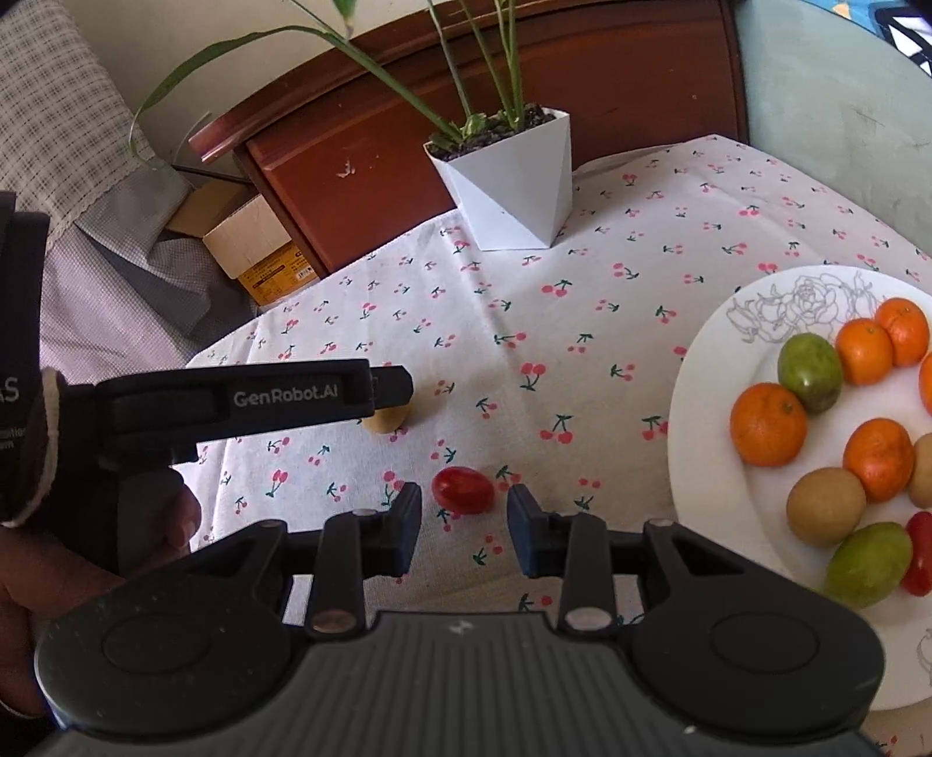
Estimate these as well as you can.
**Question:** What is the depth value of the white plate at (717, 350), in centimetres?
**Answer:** About 16.4 cm

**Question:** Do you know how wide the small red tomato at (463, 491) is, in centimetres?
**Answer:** About 2.6 cm

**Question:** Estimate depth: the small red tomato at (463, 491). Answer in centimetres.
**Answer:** About 17.1 cm

